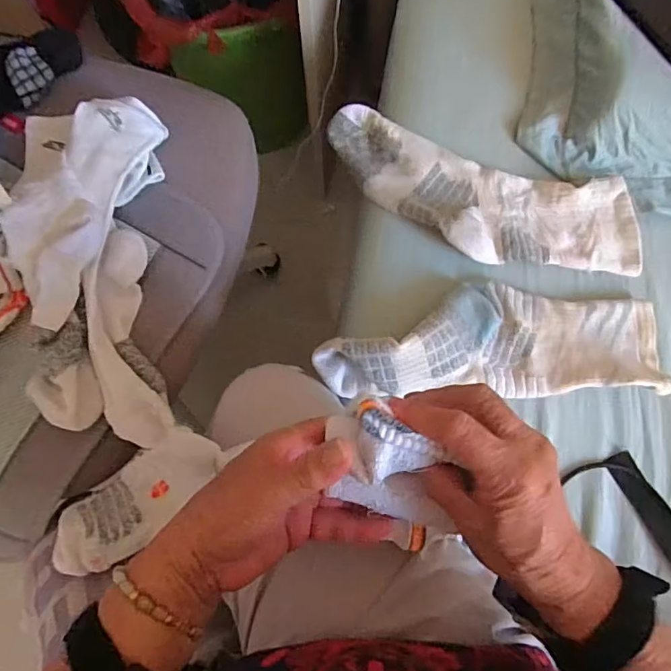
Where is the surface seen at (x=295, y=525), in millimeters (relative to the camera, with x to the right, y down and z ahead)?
(-26, 122, 337)

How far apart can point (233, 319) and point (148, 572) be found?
0.723 meters

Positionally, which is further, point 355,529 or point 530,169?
point 530,169

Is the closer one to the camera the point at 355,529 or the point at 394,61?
the point at 355,529

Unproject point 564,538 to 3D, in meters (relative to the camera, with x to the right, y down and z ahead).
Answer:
(0.126, 0.112, 0.287)

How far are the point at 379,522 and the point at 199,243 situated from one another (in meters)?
0.355

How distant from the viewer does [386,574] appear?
1.244 feet

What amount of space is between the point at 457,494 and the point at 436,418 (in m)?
0.050

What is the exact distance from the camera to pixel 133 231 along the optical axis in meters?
0.543

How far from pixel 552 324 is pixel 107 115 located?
499 mm

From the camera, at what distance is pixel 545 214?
555 mm

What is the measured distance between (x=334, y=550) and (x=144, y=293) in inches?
12.30

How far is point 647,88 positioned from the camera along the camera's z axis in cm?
54.9

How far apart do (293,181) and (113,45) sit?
737 mm

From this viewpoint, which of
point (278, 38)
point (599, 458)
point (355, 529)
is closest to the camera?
point (355, 529)

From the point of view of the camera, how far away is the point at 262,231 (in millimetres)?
1024

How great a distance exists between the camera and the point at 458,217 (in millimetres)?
521

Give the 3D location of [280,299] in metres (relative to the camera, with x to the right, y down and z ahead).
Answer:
(-0.111, -0.073, 1.053)

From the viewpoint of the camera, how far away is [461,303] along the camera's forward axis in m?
0.501

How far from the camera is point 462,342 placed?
1.607 ft

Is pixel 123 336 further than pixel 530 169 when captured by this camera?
No

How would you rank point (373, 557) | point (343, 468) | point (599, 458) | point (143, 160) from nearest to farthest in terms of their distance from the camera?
1. point (343, 468)
2. point (373, 557)
3. point (599, 458)
4. point (143, 160)

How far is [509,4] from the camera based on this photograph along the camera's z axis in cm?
66.6
